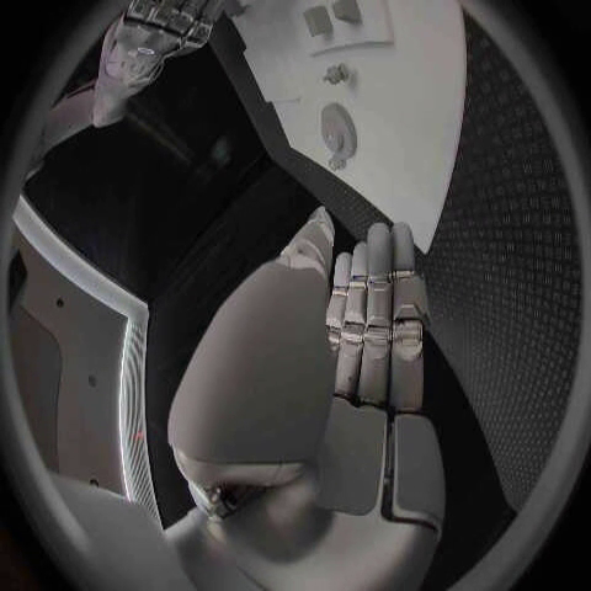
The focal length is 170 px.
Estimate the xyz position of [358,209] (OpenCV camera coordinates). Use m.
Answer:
(0.097, -0.111, 0.249)

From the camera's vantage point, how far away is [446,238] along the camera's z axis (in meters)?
0.118

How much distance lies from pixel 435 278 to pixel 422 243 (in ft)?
0.137

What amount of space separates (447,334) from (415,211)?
0.482ft

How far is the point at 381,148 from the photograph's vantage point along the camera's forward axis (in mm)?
129

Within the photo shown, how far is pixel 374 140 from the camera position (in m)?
0.130

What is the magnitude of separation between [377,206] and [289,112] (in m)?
0.211

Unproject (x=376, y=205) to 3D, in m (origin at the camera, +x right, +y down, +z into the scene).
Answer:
(0.102, -0.096, 0.196)

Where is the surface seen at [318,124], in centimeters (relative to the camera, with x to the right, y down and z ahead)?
(2.8, -19.6, 19.3)

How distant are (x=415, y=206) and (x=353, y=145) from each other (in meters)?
0.086

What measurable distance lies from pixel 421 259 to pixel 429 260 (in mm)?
14

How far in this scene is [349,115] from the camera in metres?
0.133

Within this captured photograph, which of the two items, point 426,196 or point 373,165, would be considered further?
point 373,165

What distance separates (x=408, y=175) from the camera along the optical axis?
12.0cm

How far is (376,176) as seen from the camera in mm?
163

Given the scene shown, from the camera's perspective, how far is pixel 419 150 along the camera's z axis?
93mm

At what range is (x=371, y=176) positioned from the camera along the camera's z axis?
0.171m

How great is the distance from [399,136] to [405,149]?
0.011 meters

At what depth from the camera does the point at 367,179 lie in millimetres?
180
